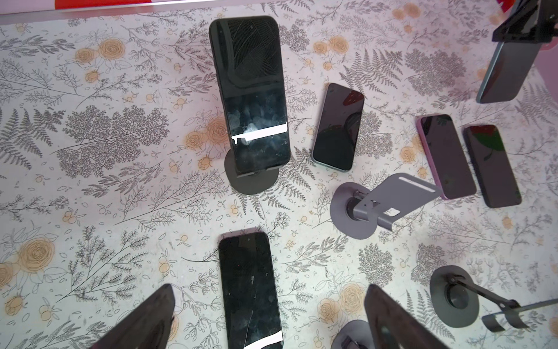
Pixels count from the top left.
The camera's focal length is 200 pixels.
Q: To swap the dark phone at pixel (245, 39) and the purple phone at pixel (438, 136), which way should someone at the camera slide the dark phone at pixel (245, 39), left or right?
A: right
Q: If a person has spotted the dark phone at pixel (245, 39), is looking leftward in the picture the right advice for finding the purple phone at pixel (438, 136)?
A: no
